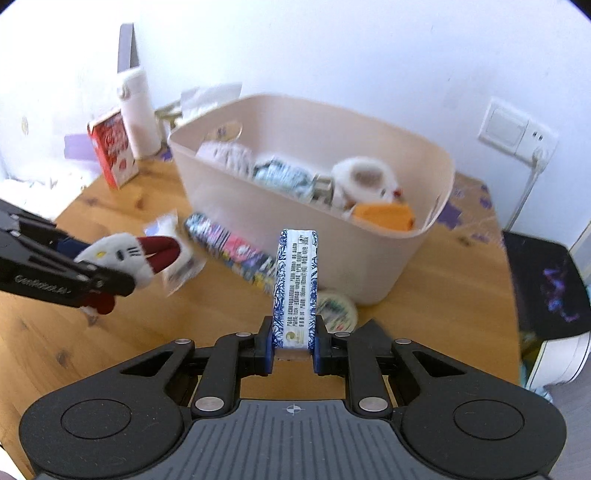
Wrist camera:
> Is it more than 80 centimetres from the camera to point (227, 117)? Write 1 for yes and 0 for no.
0
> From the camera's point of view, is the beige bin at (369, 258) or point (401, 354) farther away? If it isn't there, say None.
the beige bin at (369, 258)
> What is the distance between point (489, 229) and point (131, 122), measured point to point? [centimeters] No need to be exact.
62 centimetres
